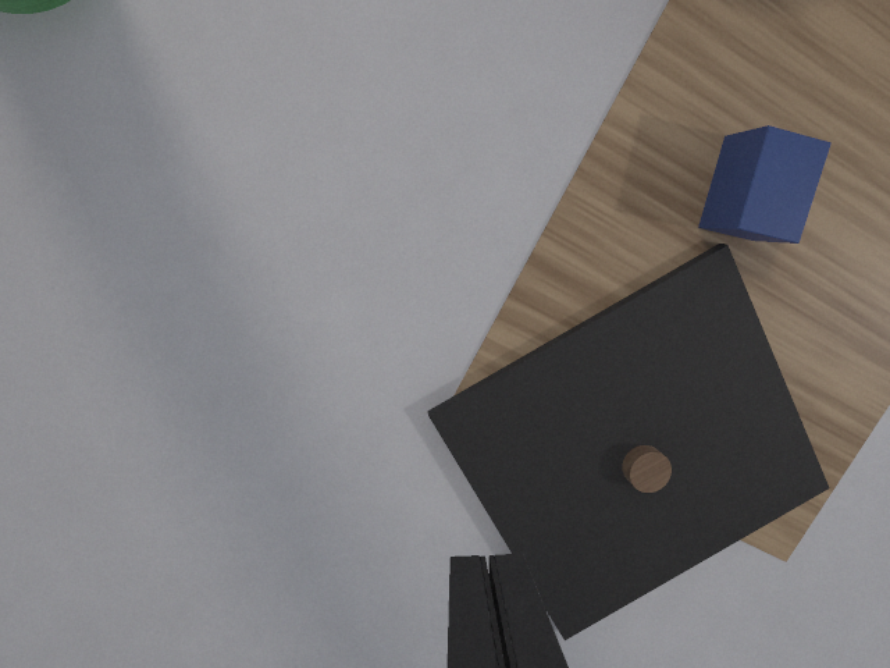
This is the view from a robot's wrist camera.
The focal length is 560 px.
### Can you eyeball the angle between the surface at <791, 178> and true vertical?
90°

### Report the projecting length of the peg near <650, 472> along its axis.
1cm

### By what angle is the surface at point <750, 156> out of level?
90°

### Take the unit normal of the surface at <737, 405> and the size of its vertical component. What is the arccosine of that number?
0°

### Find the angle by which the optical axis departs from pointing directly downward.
13°

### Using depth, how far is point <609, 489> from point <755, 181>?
18cm

